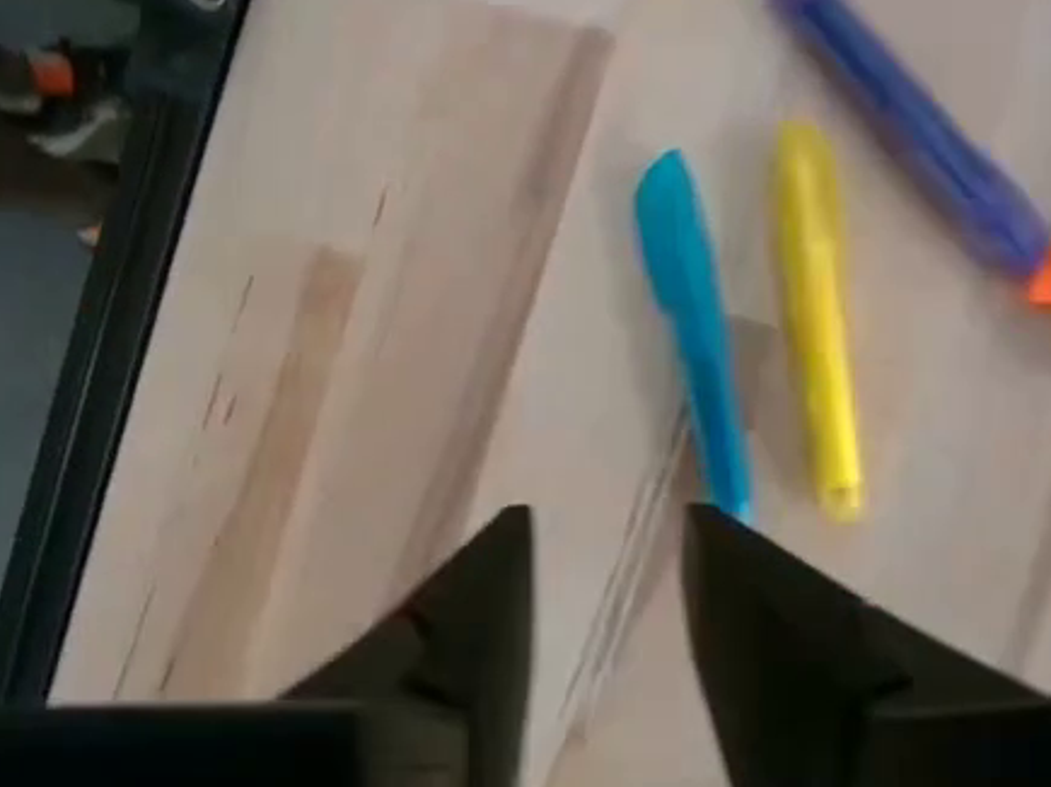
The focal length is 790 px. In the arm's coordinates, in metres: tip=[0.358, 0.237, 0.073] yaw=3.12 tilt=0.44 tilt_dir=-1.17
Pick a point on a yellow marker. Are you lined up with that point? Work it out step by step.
Yellow marker: pixel (815, 312)
Going straight down, the gripper lands at: (645, 493)
Gap right in the picture: about 0.039 m
Gap up in the picture: about 0.042 m
Picture right, in the arm's axes = (cos(yaw), sin(yaw)) = (cos(3.12), sin(3.12)) = (-1.000, 0.022)
Picture up, in the arm's axes = (-sin(yaw), cos(yaw)) = (-0.022, -1.000)
Move = gap right * picture right + gap up * picture up = 0.039 * (-1.000, 0.022) + 0.042 * (-0.022, -1.000) = (-0.040, -0.041) m
New position = tip + move = (0.358, 0.237) + (-0.040, -0.041) = (0.318, 0.196) m
Length of the move = sqrt((-0.040)^2 + (-0.041)^2) = 0.057 m
Lined up (within 0.02 m)? 0.057 >= 0.02, so no
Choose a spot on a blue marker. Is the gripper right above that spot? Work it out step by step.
Blue marker: pixel (687, 331)
Going straight down, the gripper lands at: (645, 493)
Gap right in the picture: about 0.010 m
Gap up in the picture: about 0.038 m
Picture right, in the arm's axes = (cos(yaw), sin(yaw)) = (cos(3.12), sin(3.12)) = (-1.000, 0.022)
Picture up, in the arm's axes = (-sin(yaw), cos(yaw)) = (-0.022, -1.000)
Move = gap right * picture right + gap up * picture up = 0.010 * (-1.000, 0.022) + 0.038 * (-0.022, -1.000) = (-0.011, -0.038) m
New position = tip + move = (0.358, 0.237) + (-0.011, -0.038) = (0.347, 0.199) m
Length of the move = sqrt((-0.011)^2 + (-0.038)^2) = 0.040 m
Lined up (within 0.02 m)? 0.040 >= 0.02, so no
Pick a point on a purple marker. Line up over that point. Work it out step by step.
Purple marker: pixel (904, 114)
Going straight down, the gripper lands at: (645, 493)
Gap right in the picture: about 0.058 m
Gap up in the picture: about 0.085 m
Picture right, in the arm's axes = (cos(yaw), sin(yaw)) = (cos(3.12), sin(3.12)) = (-1.000, 0.022)
Picture up, in the arm's axes = (-sin(yaw), cos(yaw)) = (-0.022, -1.000)
Move = gap right * picture right + gap up * picture up = 0.058 * (-1.000, 0.022) + 0.085 * (-0.022, -1.000) = (-0.060, -0.084) m
New position = tip + move = (0.358, 0.237) + (-0.060, -0.084) = (0.298, 0.153) m
Length of the move = sqrt((-0.060)^2 + (-0.084)^2) = 0.103 m
Lined up to begin with (within 0.02 m)? 0.103 >= 0.02, so no
